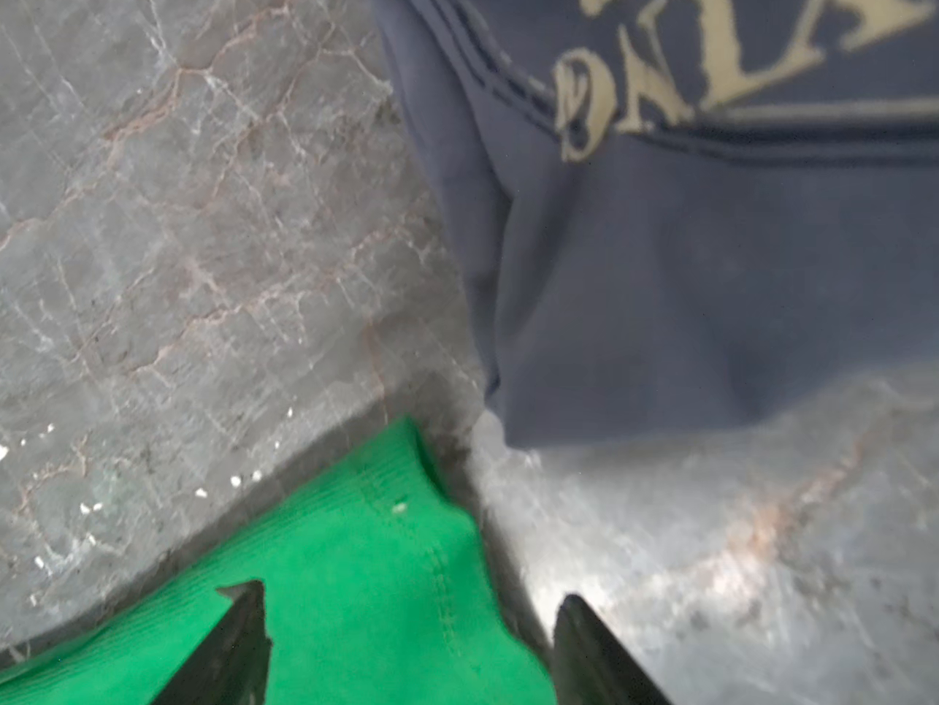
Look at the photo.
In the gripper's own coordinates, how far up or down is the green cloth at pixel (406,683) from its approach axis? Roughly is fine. Down: 0.06 m.
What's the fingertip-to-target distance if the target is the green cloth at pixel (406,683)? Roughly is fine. Around 0.06 m.
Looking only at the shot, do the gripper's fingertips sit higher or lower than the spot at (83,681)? Higher.
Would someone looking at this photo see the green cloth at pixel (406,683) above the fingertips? No.
